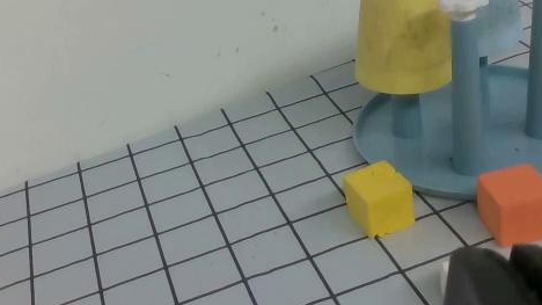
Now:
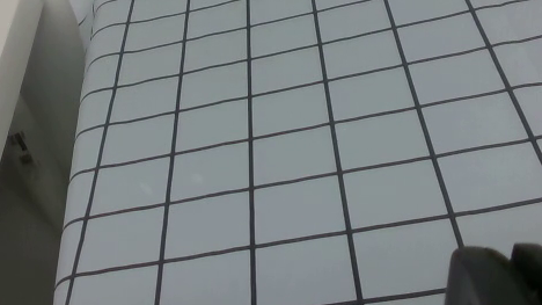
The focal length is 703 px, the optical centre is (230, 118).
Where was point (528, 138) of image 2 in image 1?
out of view
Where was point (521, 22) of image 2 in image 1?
[287, 291]
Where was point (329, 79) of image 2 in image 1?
out of view
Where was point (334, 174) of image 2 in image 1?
out of view
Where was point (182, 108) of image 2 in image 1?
out of view
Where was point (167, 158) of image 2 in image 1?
out of view
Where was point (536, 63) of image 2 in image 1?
out of view
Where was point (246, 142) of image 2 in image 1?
out of view
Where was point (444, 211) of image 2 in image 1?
out of view
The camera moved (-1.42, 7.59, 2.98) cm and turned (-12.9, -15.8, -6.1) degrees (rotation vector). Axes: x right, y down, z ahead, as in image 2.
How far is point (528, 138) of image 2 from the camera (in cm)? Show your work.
Match in image 1: out of view, so can't triangulate
Estimated depth ~ 34.9 cm
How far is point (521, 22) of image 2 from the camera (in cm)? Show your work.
Match in image 1: (287, 291)
Lens distortion: small
With the camera's turn undone = (287, 291) rotated by (12.9, 15.8, 6.1) degrees = (476, 150)
Disparity in y = 150 - 22 = 128 px
Pixels from centre = 150 - 118 = 32 px
Depth = (focal length * move down - pixels from centre * move ahead) / disparity = (703 * 7.59 - 32 * 2.98) / 128 = (5335.77 - 95.36) / 128 = 5240.41 / 128 = 40.9 cm
